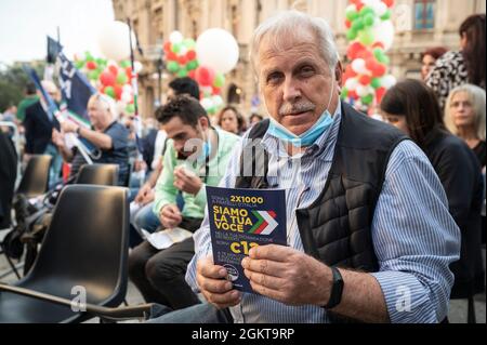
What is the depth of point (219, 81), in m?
7.836
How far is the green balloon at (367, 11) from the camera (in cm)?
660.2
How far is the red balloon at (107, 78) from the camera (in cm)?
836.7
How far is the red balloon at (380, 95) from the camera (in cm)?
685.9
